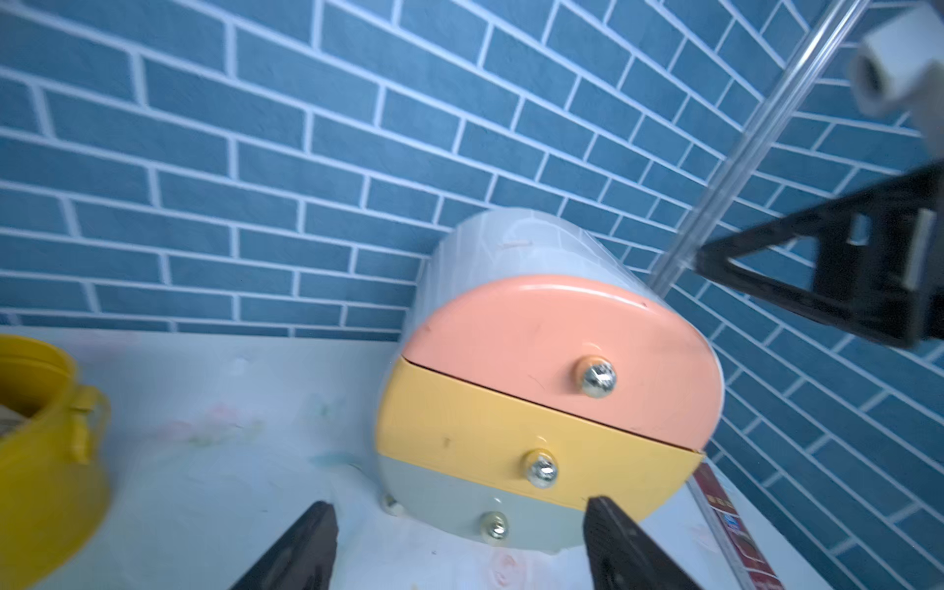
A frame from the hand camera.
**Question:** Please report the distance between the fingertips and the metal knob at [539, 459]. Give it in centimetres.
**Answer:** About 13.2 cm from the metal knob at [539, 459].

